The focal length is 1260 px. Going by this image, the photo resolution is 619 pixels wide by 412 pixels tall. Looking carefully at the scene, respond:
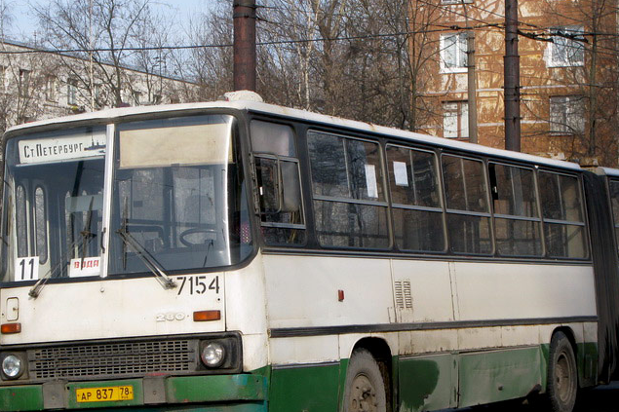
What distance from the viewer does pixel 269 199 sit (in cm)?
993

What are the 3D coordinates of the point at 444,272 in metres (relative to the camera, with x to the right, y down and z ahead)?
(1.35, 0.66, 12.53)

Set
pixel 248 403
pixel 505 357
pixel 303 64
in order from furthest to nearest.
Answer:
pixel 303 64
pixel 505 357
pixel 248 403

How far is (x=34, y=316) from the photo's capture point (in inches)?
402

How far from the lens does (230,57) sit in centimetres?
4603

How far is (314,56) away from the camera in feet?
148

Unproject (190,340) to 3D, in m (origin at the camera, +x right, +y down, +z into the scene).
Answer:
(-0.90, 1.02, 9.62)

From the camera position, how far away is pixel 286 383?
32.2 ft

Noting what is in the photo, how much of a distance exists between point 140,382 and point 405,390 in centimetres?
291

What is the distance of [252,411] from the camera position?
9.50 m

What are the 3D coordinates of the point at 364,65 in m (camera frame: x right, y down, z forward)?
(2.05, -5.28, 47.51)

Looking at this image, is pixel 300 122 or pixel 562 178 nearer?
pixel 300 122

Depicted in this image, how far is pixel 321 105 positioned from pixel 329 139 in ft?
110

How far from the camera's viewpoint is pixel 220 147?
9.82m

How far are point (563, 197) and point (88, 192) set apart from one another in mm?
7374

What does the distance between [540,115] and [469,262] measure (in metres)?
38.1

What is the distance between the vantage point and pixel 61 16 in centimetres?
4603

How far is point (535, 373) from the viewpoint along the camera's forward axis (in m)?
14.2

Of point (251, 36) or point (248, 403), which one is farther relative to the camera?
point (251, 36)

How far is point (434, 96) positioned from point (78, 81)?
1469 centimetres

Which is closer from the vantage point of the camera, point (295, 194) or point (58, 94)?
point (295, 194)

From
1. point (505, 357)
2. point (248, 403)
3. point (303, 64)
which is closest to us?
point (248, 403)

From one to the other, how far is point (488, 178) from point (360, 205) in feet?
9.96
